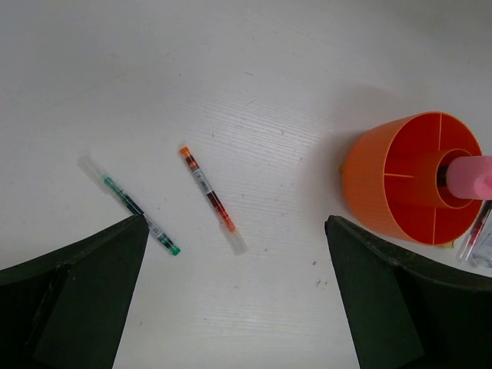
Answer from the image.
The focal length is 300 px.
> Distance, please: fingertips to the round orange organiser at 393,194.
approximately 0.264 metres
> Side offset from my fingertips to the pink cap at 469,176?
0.209 metres to the right
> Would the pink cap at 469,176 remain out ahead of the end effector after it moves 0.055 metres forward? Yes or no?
yes
